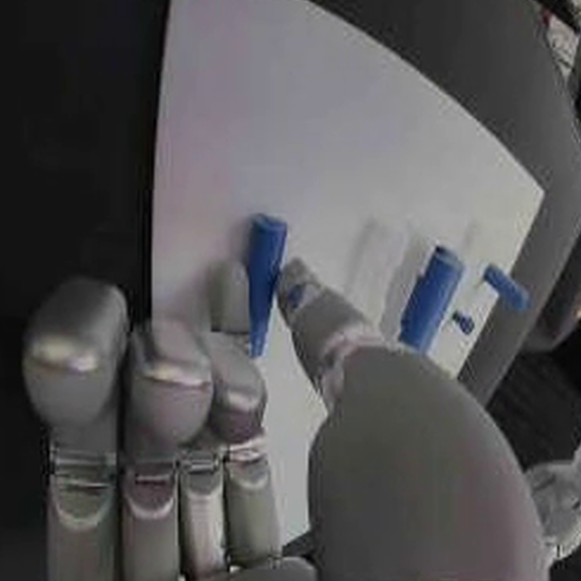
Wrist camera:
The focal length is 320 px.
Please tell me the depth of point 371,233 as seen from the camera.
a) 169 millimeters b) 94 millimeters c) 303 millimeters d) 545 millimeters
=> a
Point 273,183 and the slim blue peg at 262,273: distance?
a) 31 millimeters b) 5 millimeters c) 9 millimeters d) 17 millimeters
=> a
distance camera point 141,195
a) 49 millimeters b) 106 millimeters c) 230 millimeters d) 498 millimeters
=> b
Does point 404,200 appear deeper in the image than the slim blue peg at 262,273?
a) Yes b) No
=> a
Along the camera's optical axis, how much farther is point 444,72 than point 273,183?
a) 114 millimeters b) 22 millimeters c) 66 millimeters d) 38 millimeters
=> b
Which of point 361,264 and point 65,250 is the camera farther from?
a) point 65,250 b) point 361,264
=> b
